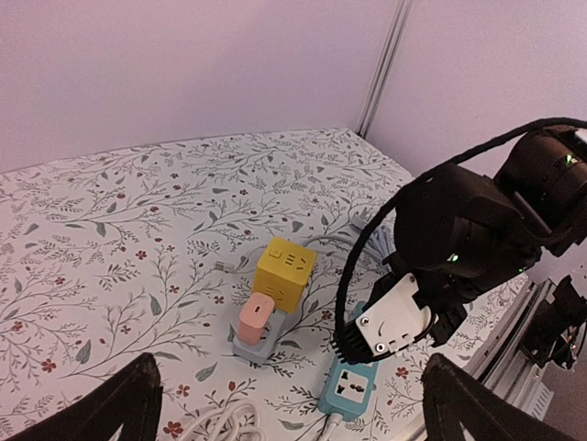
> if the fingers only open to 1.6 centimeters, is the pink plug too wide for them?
Yes
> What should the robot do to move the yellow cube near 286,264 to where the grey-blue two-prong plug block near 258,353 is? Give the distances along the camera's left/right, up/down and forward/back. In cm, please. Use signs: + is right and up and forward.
[-3.1, -9.6, -3.3]
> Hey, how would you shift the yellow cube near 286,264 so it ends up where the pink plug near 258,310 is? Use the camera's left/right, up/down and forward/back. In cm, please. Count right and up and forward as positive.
[-3.0, -4.4, -3.5]
